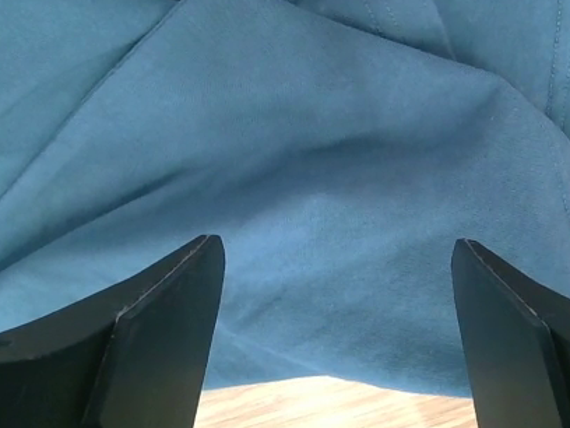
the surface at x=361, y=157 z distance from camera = 20.2 cm.
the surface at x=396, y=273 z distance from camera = 20.0 cm.
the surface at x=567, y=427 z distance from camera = 7.0 cm.
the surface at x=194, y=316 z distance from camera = 12.6 cm.
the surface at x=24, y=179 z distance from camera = 25.0 cm.
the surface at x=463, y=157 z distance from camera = 18.3 cm.
